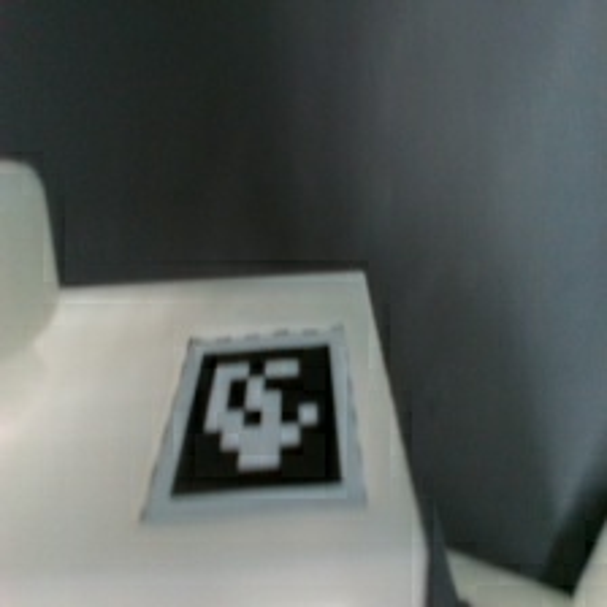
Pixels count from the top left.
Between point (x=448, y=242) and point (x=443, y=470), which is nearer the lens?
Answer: The closer one is point (x=448, y=242).
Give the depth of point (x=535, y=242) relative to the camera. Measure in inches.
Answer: Its depth is about 5.9 in.
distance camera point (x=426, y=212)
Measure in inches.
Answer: About 5.7 in.
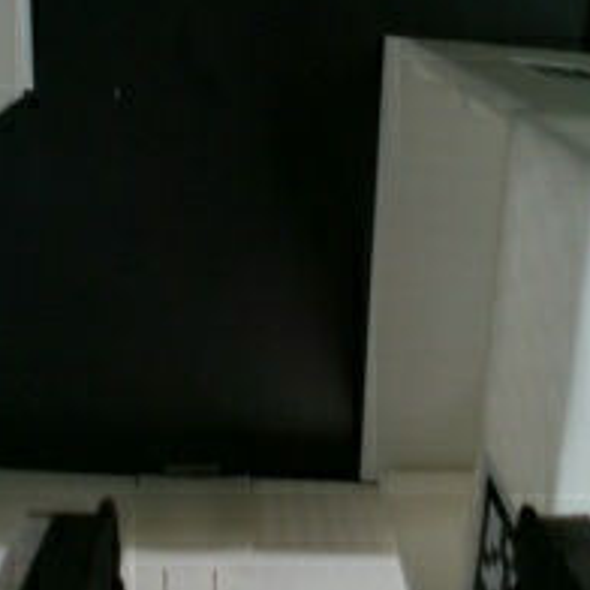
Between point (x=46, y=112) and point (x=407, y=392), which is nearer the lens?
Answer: The closer one is point (x=46, y=112).
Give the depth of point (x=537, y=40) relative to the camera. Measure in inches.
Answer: Its depth is about 7.8 in.
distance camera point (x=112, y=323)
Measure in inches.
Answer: About 8.0 in.
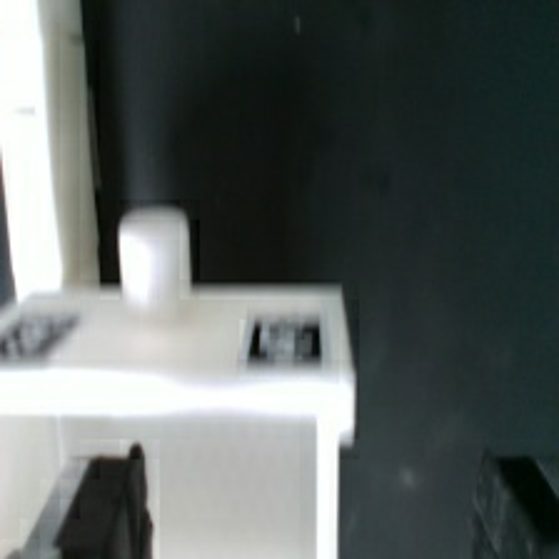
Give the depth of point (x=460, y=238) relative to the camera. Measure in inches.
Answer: Its depth is about 7.0 in.
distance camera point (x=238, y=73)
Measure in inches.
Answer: About 6.8 in.
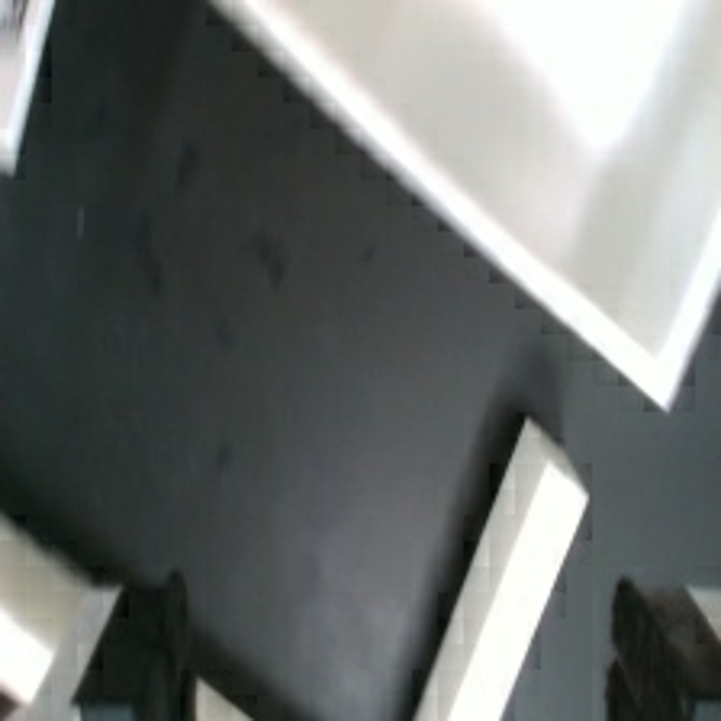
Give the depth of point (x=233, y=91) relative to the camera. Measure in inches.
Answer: Its depth is about 8.7 in.
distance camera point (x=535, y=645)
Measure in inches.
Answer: About 10.4 in.
